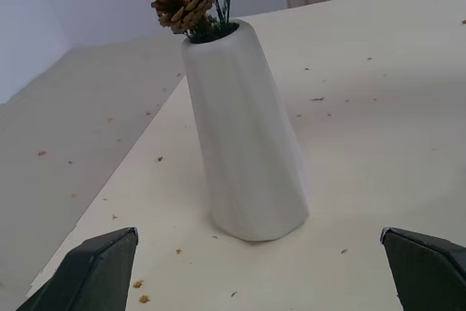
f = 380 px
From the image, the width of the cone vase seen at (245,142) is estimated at 6cm.
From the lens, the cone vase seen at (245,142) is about 22cm away.
